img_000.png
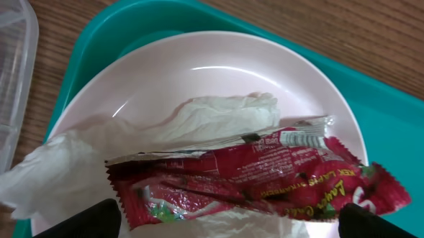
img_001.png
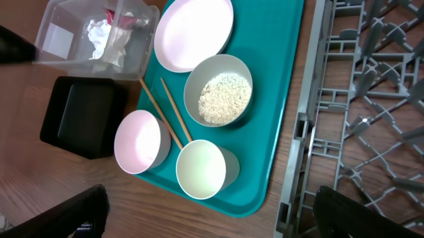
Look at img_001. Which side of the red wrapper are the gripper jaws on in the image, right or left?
right
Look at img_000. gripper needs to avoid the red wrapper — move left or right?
left
